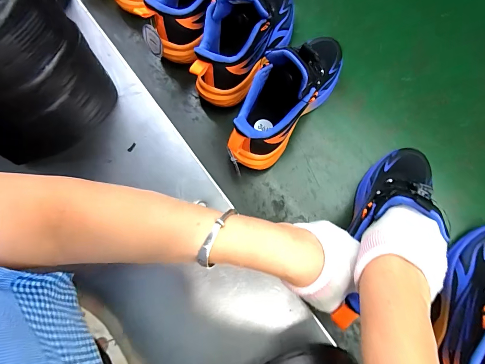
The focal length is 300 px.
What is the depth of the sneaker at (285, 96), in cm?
40.3
